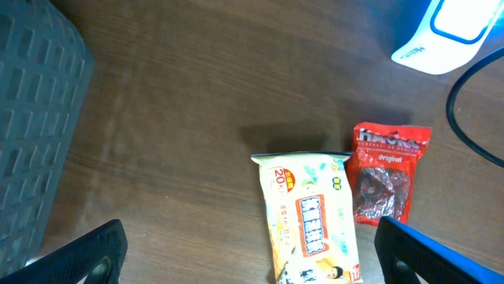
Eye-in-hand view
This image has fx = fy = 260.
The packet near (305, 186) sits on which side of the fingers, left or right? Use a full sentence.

Relative to my fingers, the packet near (305, 186) is on my right.

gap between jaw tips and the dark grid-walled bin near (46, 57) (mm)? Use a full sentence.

The Euclidean distance from the gripper fingertips to the dark grid-walled bin near (46, 57) is 263 mm.

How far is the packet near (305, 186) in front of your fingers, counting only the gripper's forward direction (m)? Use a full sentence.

The forward distance from the fingertips along the approach axis to the packet near (305, 186) is 0.211 m.

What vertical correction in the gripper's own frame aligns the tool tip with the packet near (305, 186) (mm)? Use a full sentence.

The up/down offset of the packet near (305, 186) from the tool axis, in the gripper's own frame, is 131 mm down.

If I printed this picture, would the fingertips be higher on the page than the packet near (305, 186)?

No.

